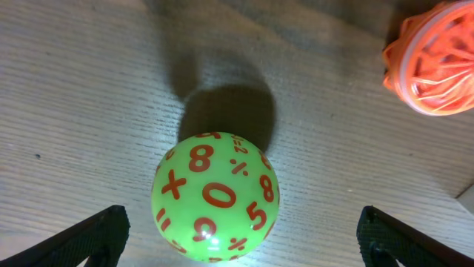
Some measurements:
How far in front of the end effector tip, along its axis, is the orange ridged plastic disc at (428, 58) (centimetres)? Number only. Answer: 3.9
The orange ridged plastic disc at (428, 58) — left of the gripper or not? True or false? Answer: false
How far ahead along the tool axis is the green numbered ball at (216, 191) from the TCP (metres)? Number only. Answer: 0.007
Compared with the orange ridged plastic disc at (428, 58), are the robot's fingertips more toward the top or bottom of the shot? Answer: bottom
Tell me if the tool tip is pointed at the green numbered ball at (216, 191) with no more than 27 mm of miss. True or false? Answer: true
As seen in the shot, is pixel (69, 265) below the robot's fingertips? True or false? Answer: true
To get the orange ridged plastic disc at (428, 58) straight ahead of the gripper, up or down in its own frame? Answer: up
